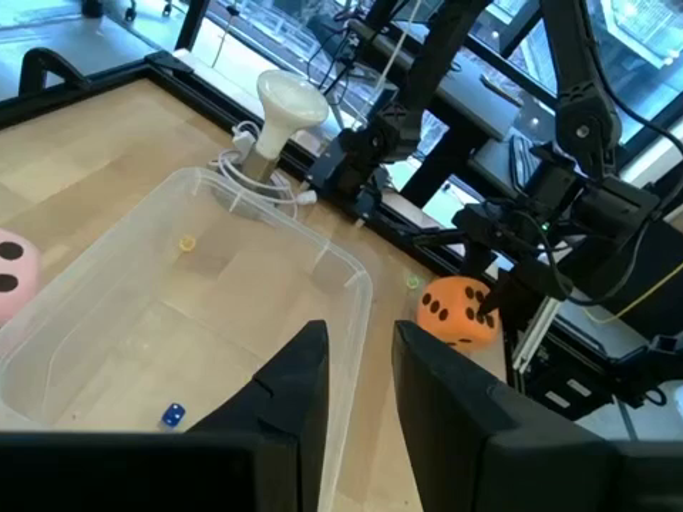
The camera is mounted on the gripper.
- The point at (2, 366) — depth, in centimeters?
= 22
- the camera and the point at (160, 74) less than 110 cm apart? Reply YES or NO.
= YES
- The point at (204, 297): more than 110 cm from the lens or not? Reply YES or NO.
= NO
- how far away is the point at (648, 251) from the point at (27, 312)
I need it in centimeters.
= 362
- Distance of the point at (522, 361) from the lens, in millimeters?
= 728
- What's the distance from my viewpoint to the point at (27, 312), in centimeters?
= 25
